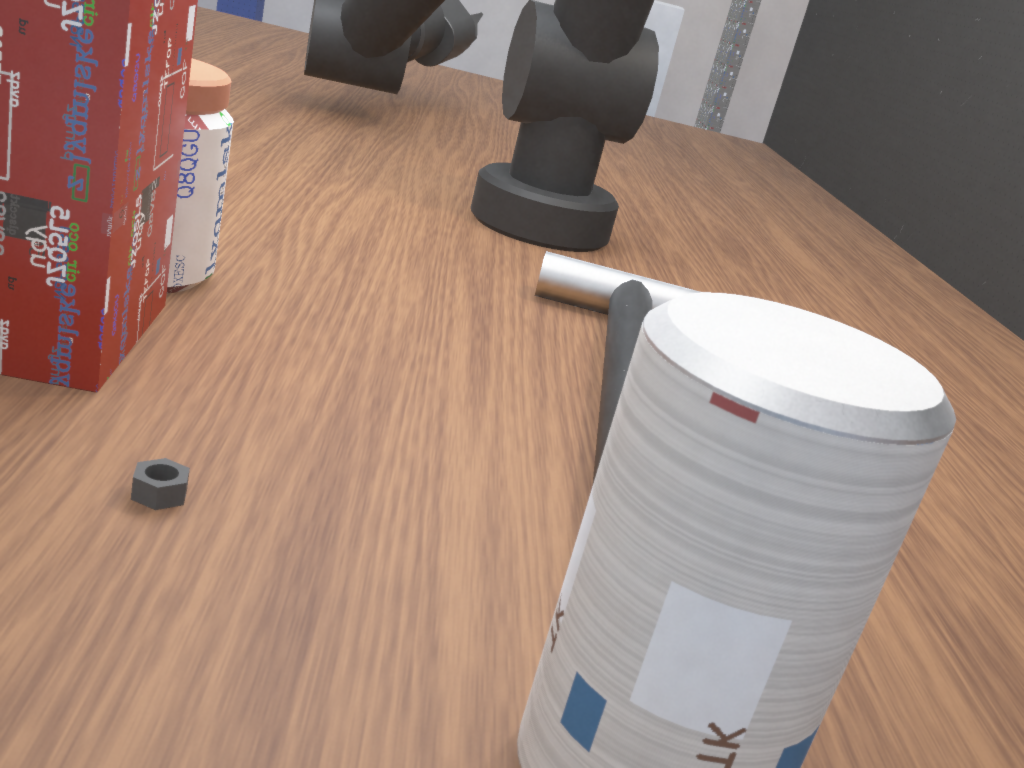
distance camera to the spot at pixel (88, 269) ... 14.0 inches
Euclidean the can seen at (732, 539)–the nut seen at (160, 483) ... 7.6 inches
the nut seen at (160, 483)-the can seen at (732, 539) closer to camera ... the can
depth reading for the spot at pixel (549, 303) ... 23.5 inches
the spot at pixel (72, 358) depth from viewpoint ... 14.5 inches
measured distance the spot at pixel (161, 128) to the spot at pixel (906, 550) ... 13.3 inches
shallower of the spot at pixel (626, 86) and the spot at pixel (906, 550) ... the spot at pixel (906, 550)
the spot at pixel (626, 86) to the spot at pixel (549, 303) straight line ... 7.1 inches
